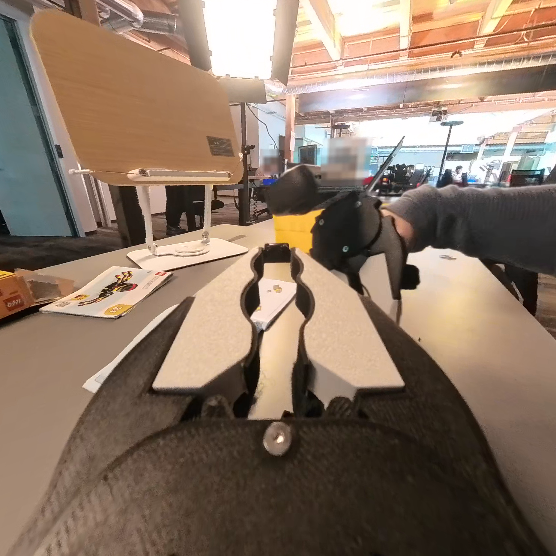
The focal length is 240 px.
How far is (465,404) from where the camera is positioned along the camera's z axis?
2.39 inches

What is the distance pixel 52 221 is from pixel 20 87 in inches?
61.81

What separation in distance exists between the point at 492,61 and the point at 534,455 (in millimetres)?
6591

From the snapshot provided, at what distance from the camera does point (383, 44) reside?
464.7 cm

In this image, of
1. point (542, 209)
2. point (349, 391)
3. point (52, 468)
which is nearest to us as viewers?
point (349, 391)

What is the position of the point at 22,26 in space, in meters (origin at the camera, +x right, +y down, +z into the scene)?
(-2.803, -2.773, 2.657)

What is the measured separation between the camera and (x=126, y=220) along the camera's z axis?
8.857ft

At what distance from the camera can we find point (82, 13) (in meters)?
2.04

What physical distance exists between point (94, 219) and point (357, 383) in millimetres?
5191

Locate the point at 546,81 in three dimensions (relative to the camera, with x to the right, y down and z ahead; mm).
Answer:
(4762, -3483, 4149)

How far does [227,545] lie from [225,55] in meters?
1.09

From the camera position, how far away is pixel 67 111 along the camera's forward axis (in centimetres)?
34.1

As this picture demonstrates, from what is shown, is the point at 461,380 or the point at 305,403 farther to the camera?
the point at 461,380

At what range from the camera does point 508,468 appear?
151 millimetres

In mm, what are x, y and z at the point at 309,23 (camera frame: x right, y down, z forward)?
(584, -4640, 4320)

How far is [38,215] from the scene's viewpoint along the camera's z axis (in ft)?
11.26

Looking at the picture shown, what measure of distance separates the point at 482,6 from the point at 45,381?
6.57 metres

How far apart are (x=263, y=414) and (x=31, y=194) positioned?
4.74 metres

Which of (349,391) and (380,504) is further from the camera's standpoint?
(349,391)

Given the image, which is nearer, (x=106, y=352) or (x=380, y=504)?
(x=380, y=504)

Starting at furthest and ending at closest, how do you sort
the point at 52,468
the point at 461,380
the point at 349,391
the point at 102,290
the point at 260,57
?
the point at 260,57, the point at 102,290, the point at 461,380, the point at 52,468, the point at 349,391

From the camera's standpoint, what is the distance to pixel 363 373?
0.07m

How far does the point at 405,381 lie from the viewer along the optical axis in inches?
2.57
